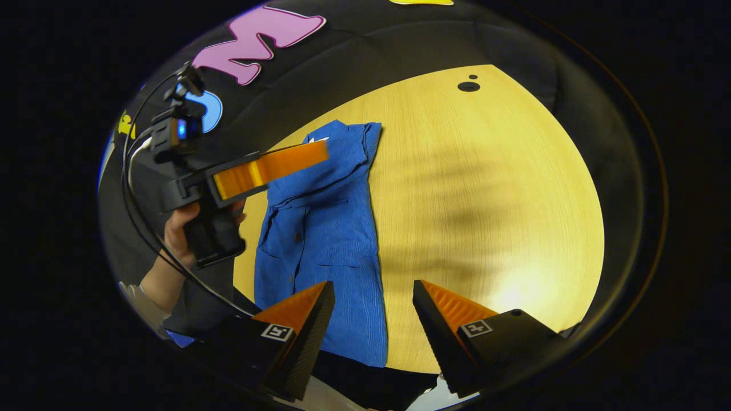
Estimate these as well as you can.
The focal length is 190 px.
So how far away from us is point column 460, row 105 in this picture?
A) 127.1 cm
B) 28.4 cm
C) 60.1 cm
B
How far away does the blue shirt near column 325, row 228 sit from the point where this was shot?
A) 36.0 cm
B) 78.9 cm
A
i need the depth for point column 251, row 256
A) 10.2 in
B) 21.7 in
B
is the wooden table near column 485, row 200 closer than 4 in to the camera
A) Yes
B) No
B
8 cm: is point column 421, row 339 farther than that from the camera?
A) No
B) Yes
B
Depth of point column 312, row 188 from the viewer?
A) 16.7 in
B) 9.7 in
A
